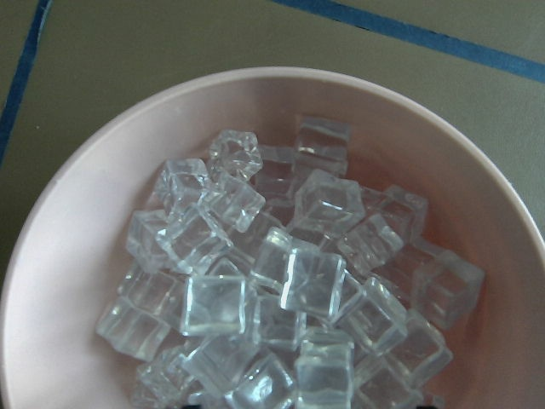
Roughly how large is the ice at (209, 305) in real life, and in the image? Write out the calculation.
Physical size ~ 2.5 cm
Endpoints: (184, 305), (244, 305)
Apparent size = 244 - 184 = 60 px
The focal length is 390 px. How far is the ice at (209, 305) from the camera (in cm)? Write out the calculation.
Distance = focal length * physical size / apparent size = 390 * 2.5 / 60 = 16.2 cm
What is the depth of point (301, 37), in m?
0.234
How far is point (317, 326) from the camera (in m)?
0.173
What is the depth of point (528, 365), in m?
0.146
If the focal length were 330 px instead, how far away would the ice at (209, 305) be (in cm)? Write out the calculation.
Distance = focal length * physical size / apparent size = 330 * 2.5 / 60 = 13.8 cm
